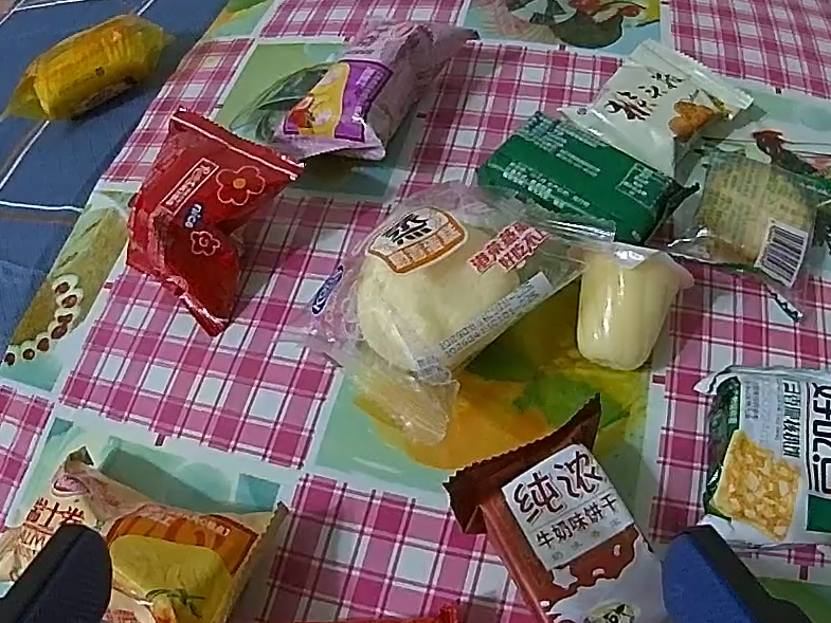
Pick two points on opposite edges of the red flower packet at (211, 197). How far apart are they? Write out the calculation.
Actual size ≈ 7.2 cm
Edge pixels: (168, 290), (240, 136)
Size in pixels = √((240 − 168)² + (290 − 136)²) = 170 px
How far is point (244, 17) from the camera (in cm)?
38.6
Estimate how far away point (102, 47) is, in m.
0.337
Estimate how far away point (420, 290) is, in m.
0.207
